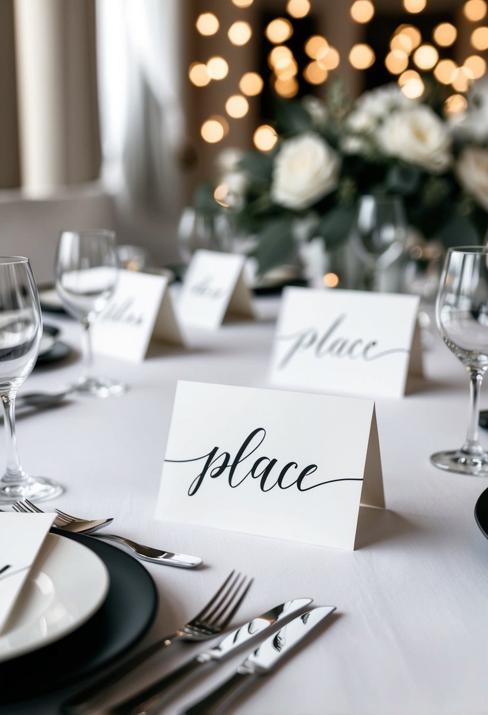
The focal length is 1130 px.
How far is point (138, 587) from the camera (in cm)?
57.8
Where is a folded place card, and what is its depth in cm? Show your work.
Position in the image: (271, 463)
Edge pixels: (168, 453), (380, 474)
Span in pixels = sqrt((380 - 168)^2 + (474 - 453)^2) = 213 px
Actual span: about 12.6 cm
Distance from the camera = focal length * actual span / span in pixels = 1130 * 12.6 / 213 = 66.8 cm
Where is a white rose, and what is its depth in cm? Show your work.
Position in the image: (304, 171)
Edge pixels: (282, 205), (324, 139)
Span in pixels = sqrt((324 - 282)^2 + (205 - 139)^2) = 78 px
Actual span: about 8.3 cm
Distance from the camera = focal length * actual span / span in pixels = 1130 * 8.3 / 78 = 120.2 cm
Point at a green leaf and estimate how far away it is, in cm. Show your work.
Position in the image: (275, 245)
Edge pixels: (262, 274), (285, 219)
Span in pixels = sqrt((285 - 262)^2 + (274 - 219)^2) = 60 px
Actual span: about 6.6 cm
Distance from the camera = focal length * actual span / span in pixels = 1130 * 6.6 / 60 = 124.3 cm
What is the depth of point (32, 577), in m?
0.573
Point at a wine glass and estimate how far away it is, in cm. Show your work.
Position in the image: (87, 292)
Edge pixels: (83, 231), (95, 396)
Span in pixels = sqrt((95 - 83)^2 + (396 - 231)^2) = 165 px
Actual span: about 13.1 cm
Distance from the camera = focal length * actual span / span in pixels = 1130 * 13.1 / 165 = 89.7 cm
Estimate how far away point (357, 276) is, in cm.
128.0
